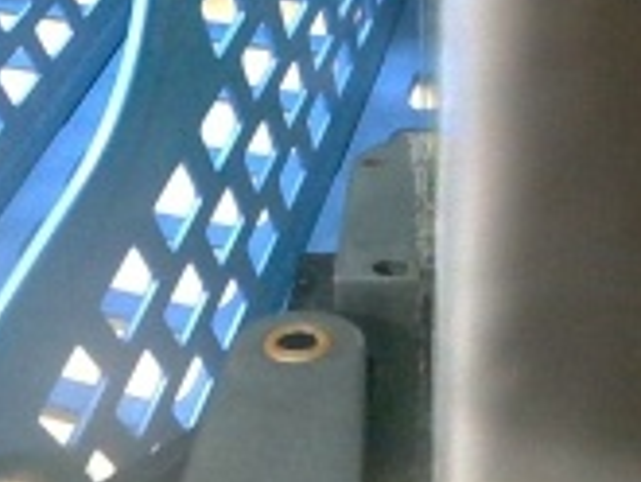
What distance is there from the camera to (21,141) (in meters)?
0.24

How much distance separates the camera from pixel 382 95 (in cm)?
24.6

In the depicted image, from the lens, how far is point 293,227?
20.7 centimetres

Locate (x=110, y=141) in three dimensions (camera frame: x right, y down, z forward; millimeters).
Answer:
(-30, -15, 126)

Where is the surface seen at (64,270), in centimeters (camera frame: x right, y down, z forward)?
(-3.5, 0.4, 12.3)

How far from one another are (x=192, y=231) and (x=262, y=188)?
3.0cm

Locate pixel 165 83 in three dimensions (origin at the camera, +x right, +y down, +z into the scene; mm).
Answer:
(-24, -25, 136)

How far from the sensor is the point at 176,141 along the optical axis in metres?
0.14

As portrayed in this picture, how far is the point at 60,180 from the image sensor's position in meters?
0.24

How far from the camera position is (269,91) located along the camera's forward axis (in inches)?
7.01

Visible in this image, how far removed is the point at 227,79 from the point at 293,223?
5.8cm

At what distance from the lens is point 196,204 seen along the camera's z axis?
6.20 inches

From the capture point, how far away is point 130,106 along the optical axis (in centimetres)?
12.9

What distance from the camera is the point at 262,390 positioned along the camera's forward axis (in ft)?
0.23
